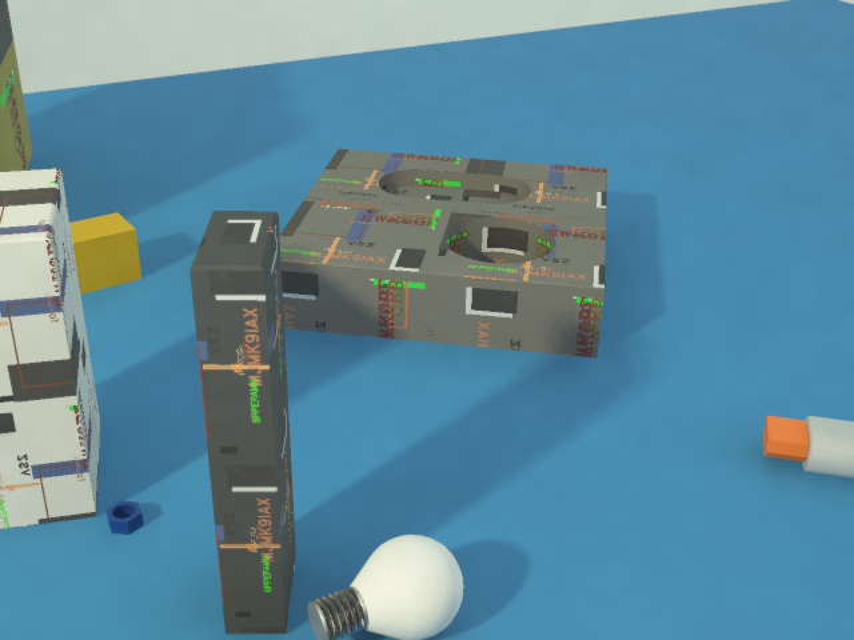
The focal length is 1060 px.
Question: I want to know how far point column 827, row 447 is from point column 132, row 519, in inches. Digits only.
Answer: 8.7

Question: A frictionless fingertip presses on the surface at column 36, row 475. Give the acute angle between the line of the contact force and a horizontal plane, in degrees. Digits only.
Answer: 0

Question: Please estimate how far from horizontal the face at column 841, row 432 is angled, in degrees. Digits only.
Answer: 1

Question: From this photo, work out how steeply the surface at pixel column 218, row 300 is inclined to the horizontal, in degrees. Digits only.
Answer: 90

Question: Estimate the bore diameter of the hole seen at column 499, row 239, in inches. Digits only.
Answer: 1.8

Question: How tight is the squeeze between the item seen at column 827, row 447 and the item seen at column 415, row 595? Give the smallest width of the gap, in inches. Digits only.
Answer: 4.9

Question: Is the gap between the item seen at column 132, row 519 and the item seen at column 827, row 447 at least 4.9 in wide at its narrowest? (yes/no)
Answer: Yes

